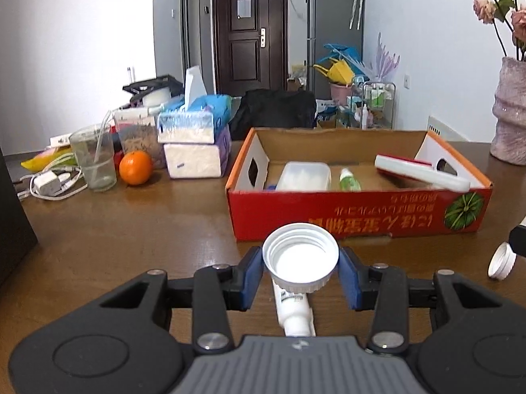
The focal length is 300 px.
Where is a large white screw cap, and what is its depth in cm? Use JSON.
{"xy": [300, 258], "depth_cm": 14.8}
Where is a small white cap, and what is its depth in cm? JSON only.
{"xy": [501, 260], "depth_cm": 26.6}
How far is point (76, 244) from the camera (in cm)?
32.2
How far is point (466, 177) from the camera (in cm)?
38.7
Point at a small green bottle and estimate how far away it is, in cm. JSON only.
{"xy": [348, 180], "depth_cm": 42.9}
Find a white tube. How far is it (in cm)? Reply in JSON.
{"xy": [293, 312], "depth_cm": 23.0}
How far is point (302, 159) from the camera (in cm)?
54.6
